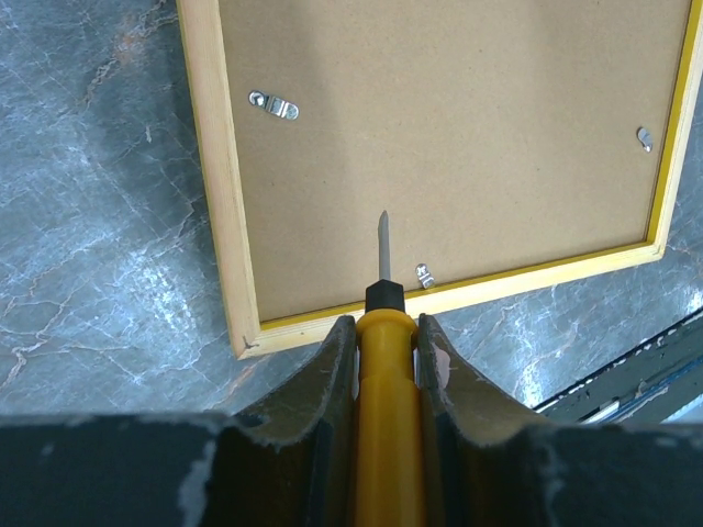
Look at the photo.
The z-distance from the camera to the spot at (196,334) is 27 cm.
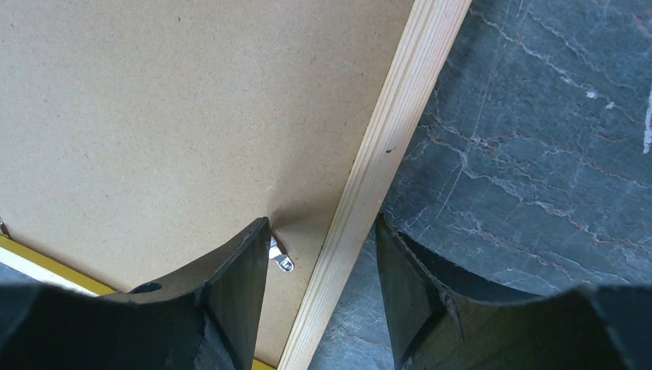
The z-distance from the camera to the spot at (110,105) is 16 cm.
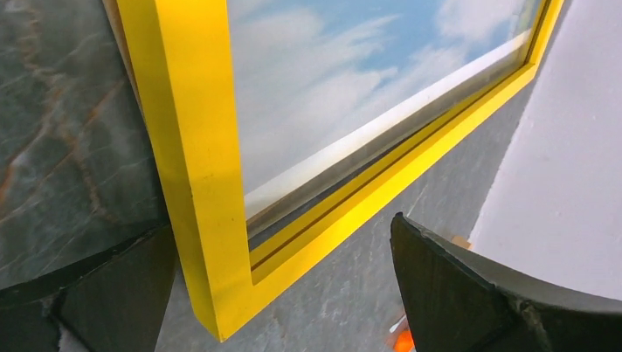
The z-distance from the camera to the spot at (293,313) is 26 cm.
